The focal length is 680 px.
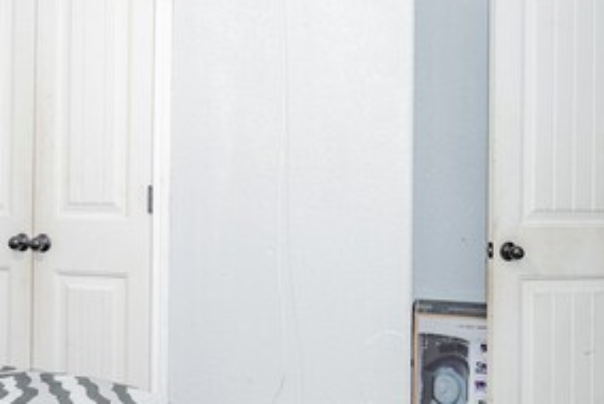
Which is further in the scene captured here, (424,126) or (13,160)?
(424,126)

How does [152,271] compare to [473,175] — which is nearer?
[152,271]

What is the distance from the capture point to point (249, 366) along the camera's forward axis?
7.56 ft

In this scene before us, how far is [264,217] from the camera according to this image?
229 cm

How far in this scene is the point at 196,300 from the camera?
7.71 feet

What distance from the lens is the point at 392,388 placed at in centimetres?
221

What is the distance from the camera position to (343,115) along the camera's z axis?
2.23 metres

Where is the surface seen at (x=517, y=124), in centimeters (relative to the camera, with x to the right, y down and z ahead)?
(82, -30, 268)

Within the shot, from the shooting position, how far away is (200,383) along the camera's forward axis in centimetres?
235

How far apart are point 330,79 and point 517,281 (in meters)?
1.10

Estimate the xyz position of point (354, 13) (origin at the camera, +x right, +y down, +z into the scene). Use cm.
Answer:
(16, -61, 222)

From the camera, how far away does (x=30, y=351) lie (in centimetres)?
250

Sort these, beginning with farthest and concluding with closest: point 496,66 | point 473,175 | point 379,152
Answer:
point 473,175, point 496,66, point 379,152

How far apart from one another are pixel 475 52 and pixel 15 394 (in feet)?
8.23

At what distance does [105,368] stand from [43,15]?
1324mm

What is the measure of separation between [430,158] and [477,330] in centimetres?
82

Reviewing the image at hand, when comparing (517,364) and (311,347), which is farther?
(517,364)

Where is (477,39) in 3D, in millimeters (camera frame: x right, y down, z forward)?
(784, -736, 3143)

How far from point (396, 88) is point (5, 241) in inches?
61.2

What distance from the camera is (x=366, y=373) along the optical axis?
222 cm

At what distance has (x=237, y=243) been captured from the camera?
232 cm

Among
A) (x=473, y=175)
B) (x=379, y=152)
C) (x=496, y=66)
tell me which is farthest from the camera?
(x=473, y=175)

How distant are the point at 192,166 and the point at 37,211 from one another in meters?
0.65
